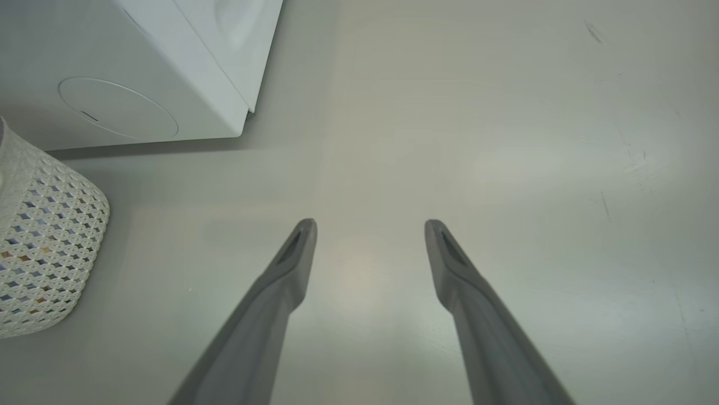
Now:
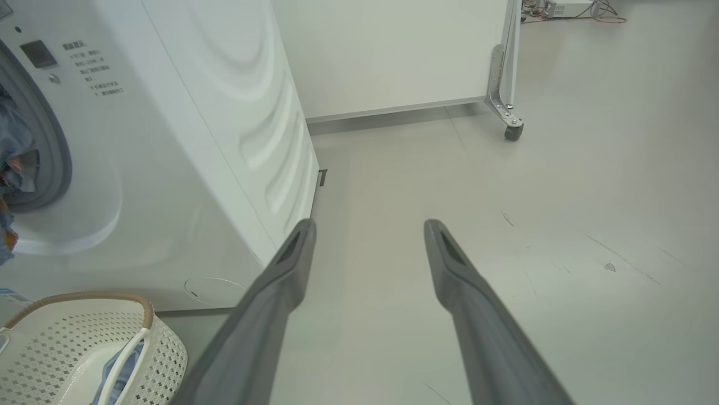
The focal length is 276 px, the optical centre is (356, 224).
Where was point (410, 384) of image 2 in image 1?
[413, 255]
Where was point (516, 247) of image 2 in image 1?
[602, 73]
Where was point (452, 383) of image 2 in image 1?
[475, 257]
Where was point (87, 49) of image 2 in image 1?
out of view
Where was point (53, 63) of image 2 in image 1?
out of view
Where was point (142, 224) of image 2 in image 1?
out of view
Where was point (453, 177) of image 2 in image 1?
out of view
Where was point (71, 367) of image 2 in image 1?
out of view
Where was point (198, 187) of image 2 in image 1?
out of view
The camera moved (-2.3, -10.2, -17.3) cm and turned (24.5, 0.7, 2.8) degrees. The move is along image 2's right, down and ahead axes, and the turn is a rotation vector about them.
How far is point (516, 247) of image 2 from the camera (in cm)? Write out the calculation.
In image 1: (602, 73)
Lens distortion: too large to triangulate
Estimated depth ≈ 58.5 cm
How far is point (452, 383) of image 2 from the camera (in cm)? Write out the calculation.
In image 1: (475, 257)
Lens distortion: small
Corrected for the turn = (475, 257) rotated by (-24.5, -0.7, -2.8) degrees = (494, 384)
Disparity in x = 494 - 452 = 42 px
Pixels from centre = 494 - 356 = 138 px
Depth = (focal length × move right - pixels from centre × move ahead) / disparity = (276 × (-2.3) - 138 × (-17.3)) / 42 = (-634.8 - (-2387.4)) / 42 = 1752.6 / 42 = 41.7 cm
